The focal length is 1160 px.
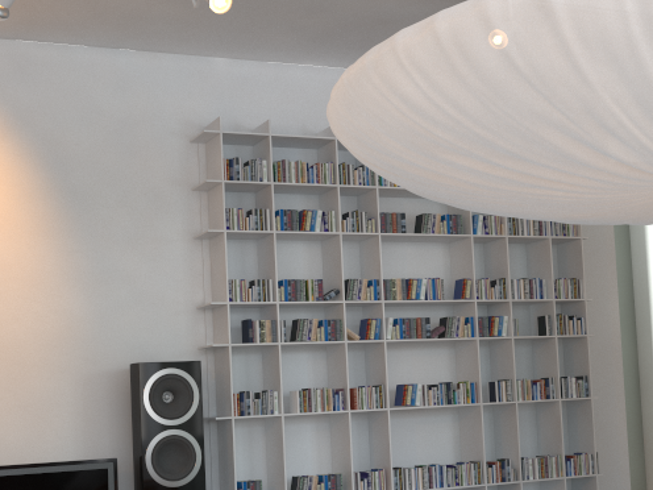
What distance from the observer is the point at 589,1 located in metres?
1.44

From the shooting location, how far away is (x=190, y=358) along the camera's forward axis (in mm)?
5391

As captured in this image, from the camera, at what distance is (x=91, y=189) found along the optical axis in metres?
5.32

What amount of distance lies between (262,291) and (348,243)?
0.63 metres

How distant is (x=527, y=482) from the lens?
237 inches

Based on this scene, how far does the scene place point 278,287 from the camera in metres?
5.42

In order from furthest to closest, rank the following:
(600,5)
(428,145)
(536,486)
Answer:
(536,486) → (428,145) → (600,5)

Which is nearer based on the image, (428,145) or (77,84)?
(428,145)

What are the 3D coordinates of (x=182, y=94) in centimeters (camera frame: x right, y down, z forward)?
(-67, -71, 556)

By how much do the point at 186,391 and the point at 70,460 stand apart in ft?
1.99

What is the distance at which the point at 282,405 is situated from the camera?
5294 mm

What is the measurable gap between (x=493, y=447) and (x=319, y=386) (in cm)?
103

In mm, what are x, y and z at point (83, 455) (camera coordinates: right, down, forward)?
(-1070, 927, 5136)

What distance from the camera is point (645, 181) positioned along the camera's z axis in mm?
1854

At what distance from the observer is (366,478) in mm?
5421

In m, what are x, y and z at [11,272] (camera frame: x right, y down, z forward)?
(-1.37, 0.12, 5.13)

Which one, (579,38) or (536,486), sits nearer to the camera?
(579,38)

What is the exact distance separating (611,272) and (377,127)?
4.79 m

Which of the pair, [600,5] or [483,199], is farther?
[483,199]

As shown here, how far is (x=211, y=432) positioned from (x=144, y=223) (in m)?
1.01

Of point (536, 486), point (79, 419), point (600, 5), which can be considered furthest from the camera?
point (536, 486)

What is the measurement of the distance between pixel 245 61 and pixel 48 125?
40.0 inches

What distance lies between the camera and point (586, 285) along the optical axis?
633cm
